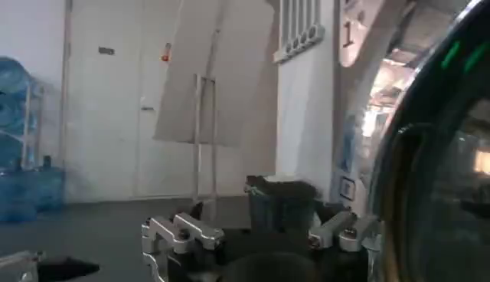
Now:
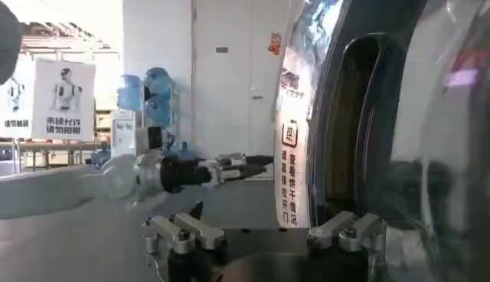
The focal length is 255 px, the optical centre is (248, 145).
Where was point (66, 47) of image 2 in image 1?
out of view
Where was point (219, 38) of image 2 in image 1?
[103, 38]
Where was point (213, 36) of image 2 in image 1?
[96, 34]
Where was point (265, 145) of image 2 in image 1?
[154, 161]
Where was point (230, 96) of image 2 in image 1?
[114, 105]
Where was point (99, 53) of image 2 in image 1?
out of view
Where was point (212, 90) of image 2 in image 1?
[91, 96]
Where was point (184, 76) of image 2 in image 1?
[55, 75]
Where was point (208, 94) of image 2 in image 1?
[85, 100]
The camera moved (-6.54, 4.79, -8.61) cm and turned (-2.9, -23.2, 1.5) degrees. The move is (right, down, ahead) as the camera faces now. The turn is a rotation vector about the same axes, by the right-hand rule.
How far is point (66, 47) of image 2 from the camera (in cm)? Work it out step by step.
Same point in image 1: out of view, so can't triangulate
Depth by eye ≈ 432.2 cm
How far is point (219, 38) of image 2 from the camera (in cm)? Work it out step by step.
Same point in image 1: (103, 38)
Lens distortion: small
Without the rotation = (103, 38) rotated by (2.9, 23.2, -1.5) degrees = (215, 40)
Shift in x = 215 - 219 = -4 px, too small to triangulate
Depth by eye ≈ 383.7 cm
